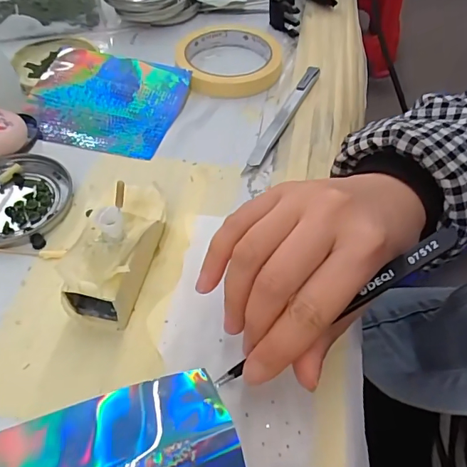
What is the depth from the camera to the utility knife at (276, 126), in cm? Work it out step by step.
Edge pixels: (318, 67), (245, 172)
Real span across the line of sight: about 10.4 cm
Apparent span = sqrt((318 - 245)^2 + (172 - 67)^2) = 128 px
Focal length: about 440 px
Distance = focal length * real span / apparent span = 440 * 10.4 / 128 = 35.8 cm
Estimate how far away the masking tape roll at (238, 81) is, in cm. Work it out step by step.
Edge pixels: (174, 60), (282, 60)
Real span across the line of sight: about 9.9 cm
Apparent span = 282 - 174 = 108 px
Distance = focal length * real span / apparent span = 440 * 9.9 / 108 = 40.3 cm
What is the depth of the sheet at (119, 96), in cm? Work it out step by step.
Edge pixels: (32, 89), (177, 117)
Real span across the line of sight: about 12.3 cm
Apparent span = sqrt((177 - 32)^2 + (117 - 89)^2) = 148 px
Distance = focal length * real span / apparent span = 440 * 12.3 / 148 = 36.6 cm
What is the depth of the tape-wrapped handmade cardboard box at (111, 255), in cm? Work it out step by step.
Edge pixels: (134, 185), (83, 317)
Real span across the line of sight: about 8.2 cm
Apparent span = sqrt((134 - 83)^2 + (317 - 185)^2) = 142 px
Distance = focal length * real span / apparent span = 440 * 8.2 / 142 = 25.4 cm
